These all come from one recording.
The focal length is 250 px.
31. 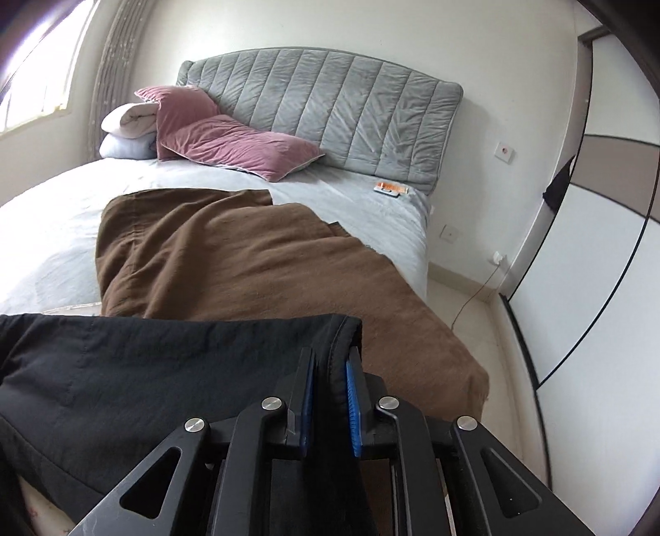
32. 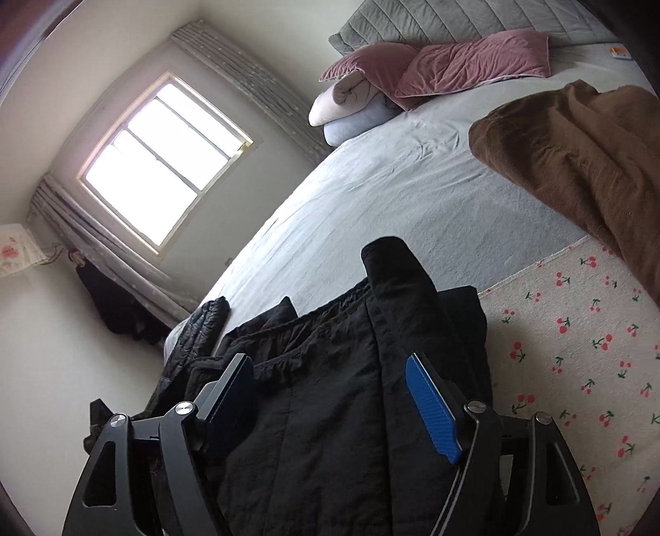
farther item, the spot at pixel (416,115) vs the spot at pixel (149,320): The spot at pixel (149,320).
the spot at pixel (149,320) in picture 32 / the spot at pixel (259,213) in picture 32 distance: 1303 mm.
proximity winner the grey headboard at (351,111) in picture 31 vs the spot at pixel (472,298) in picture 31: The grey headboard at (351,111) in picture 31.
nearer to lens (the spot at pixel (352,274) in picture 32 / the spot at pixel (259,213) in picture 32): The spot at pixel (352,274) in picture 32.
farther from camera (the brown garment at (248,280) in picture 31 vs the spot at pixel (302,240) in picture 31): The spot at pixel (302,240) in picture 31.
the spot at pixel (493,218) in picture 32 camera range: 238 mm.
